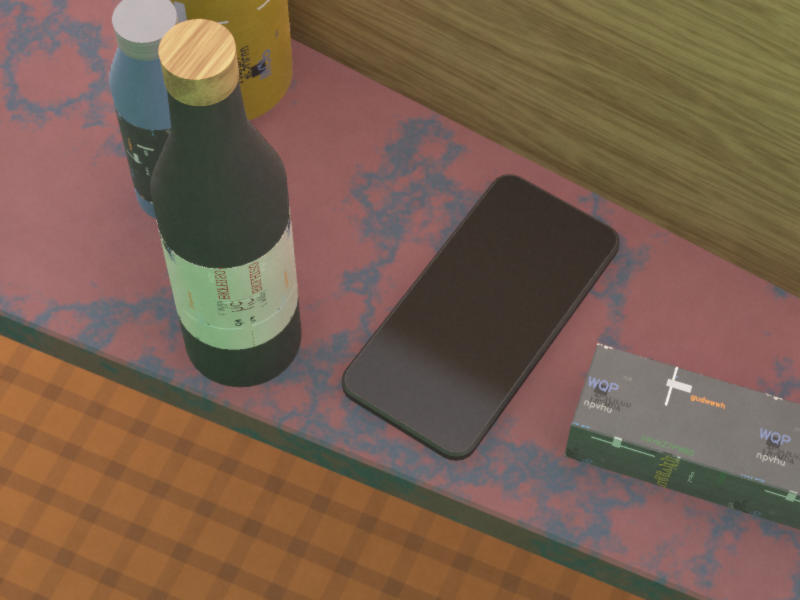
How much extra distance from the camera does the phone at (480,316) have compared with point (270,149), in cm? 12.5
What distance is point (751,428) from the camera at, in cm? 77.7
Of the bottle at (223,216) and point (164,473), which is a longer way from the camera? point (164,473)
For this image, is point (692,178) less than 50 cm away from the camera? Reply YES or NO. NO
camera to point (799,593) distance pls
(Unit: cm) 77.4
What is the depth value of point (381,226), in cm? 87.6
